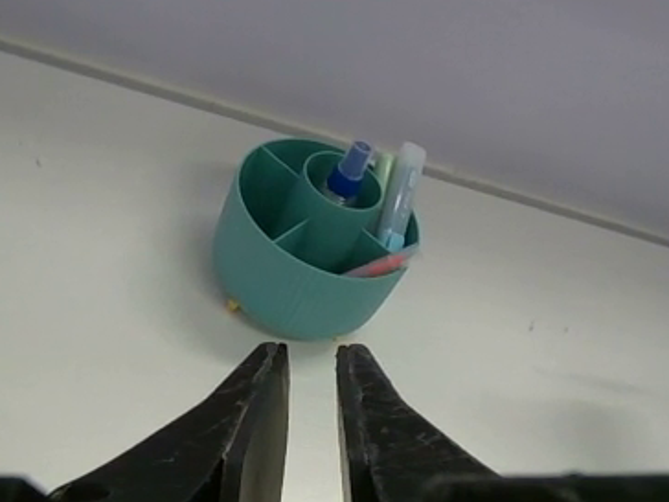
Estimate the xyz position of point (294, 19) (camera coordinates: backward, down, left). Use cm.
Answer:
(-69.7, -22.2, 3.8)

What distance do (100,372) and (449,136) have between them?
1.568 ft

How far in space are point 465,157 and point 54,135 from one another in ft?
1.450

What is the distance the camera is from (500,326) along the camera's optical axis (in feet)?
2.209

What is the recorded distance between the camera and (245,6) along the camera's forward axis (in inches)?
27.01

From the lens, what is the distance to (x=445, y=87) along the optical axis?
2.487 ft

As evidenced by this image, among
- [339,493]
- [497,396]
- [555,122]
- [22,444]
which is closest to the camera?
[22,444]

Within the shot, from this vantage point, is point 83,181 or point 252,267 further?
point 83,181

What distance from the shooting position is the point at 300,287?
506 millimetres

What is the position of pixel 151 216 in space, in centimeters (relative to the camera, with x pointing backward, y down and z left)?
(-59.4, -2.8, 15.0)

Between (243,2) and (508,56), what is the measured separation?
0.883 ft

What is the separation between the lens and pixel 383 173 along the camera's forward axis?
22.59 inches

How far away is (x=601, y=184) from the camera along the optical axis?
86.2cm

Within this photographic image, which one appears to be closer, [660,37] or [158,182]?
[158,182]

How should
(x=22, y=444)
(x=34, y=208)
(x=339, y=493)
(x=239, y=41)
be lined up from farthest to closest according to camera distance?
1. (x=239, y=41)
2. (x=34, y=208)
3. (x=339, y=493)
4. (x=22, y=444)

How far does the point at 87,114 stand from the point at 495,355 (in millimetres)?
424

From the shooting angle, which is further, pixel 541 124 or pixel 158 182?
pixel 541 124

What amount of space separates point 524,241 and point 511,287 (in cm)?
8.6

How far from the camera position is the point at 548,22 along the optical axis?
0.711 metres

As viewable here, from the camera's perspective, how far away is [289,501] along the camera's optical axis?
18.56 inches

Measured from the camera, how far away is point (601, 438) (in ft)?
2.050

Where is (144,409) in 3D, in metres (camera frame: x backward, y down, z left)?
(-0.474, 0.105, 0.126)

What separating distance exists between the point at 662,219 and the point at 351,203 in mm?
548
